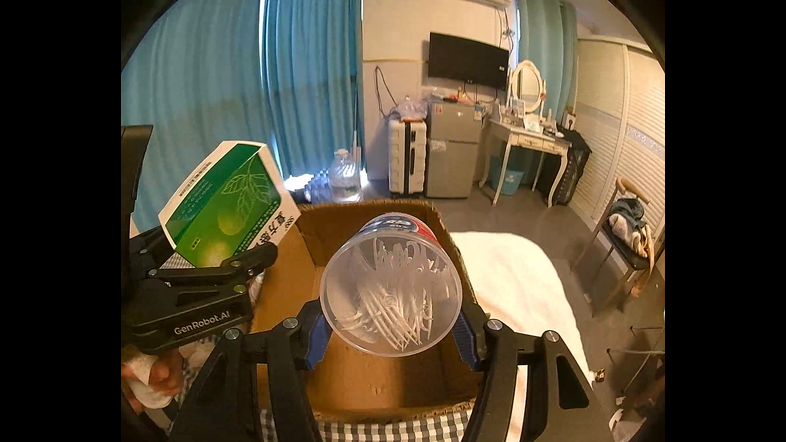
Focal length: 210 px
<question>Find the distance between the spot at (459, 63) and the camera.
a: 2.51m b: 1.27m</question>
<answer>b</answer>
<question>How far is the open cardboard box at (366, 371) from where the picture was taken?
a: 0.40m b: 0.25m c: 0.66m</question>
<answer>b</answer>
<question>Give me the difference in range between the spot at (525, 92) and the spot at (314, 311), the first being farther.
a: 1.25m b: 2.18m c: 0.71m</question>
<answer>a</answer>
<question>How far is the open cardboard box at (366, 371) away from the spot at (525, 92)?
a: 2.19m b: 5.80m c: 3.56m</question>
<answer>a</answer>
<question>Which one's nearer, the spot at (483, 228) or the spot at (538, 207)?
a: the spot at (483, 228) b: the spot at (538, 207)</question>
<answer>a</answer>
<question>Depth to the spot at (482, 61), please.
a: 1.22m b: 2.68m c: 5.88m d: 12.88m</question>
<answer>a</answer>
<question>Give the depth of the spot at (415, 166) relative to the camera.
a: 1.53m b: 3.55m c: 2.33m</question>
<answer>a</answer>
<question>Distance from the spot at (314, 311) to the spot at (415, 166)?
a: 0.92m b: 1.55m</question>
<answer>b</answer>
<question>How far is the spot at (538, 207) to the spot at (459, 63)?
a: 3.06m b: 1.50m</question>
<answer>b</answer>
